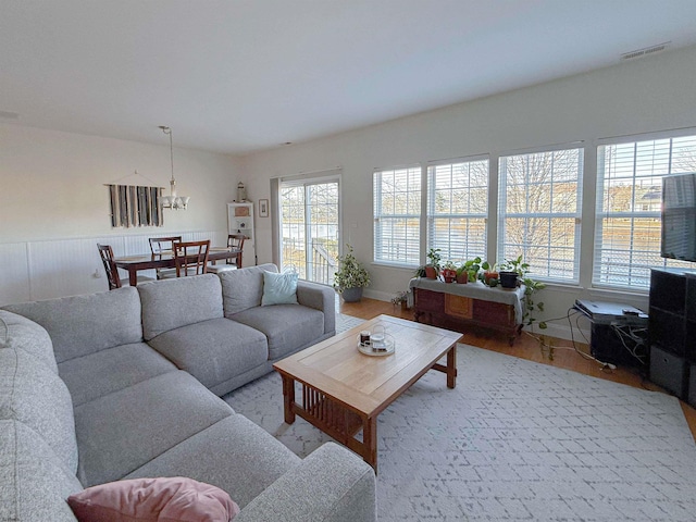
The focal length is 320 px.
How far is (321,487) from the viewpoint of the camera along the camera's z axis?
0.84 metres

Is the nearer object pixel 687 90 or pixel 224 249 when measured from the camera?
pixel 687 90

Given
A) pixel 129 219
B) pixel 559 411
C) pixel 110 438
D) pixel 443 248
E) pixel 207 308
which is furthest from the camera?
pixel 129 219

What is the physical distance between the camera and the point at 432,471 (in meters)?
1.70

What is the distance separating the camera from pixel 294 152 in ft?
19.8

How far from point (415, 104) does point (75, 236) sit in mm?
5425

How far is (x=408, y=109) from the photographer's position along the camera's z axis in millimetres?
4137

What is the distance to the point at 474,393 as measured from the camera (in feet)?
7.91

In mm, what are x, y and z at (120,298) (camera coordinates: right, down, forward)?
(-1579, 260, 2250)

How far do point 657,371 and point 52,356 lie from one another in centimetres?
390

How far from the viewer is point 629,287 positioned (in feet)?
10.2

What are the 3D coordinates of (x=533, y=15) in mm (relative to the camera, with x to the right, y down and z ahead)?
(1291, -1707, 2260)

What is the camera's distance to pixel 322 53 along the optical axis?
2717 millimetres

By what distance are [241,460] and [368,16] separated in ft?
8.82

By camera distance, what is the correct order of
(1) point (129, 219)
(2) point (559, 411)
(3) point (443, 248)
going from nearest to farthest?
1. (2) point (559, 411)
2. (3) point (443, 248)
3. (1) point (129, 219)

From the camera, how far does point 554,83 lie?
3.35 metres

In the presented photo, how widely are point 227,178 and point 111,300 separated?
5.22 m

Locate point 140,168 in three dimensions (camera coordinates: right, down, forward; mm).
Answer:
(-3593, -1612, 5629)

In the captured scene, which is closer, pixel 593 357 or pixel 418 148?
pixel 593 357

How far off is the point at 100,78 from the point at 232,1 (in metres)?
1.92

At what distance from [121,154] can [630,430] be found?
23.2ft

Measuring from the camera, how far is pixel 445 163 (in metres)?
4.20

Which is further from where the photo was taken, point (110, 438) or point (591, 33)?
point (591, 33)
